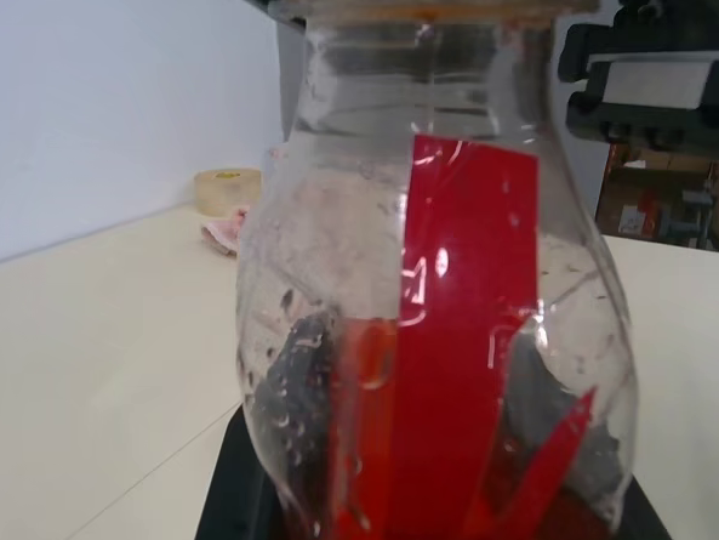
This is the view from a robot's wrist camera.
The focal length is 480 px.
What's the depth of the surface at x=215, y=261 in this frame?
52.2 centimeters
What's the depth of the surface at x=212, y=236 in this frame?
55.5 centimeters
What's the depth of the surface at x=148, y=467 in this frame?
26.1 centimeters
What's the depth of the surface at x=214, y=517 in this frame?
5.9 centimeters
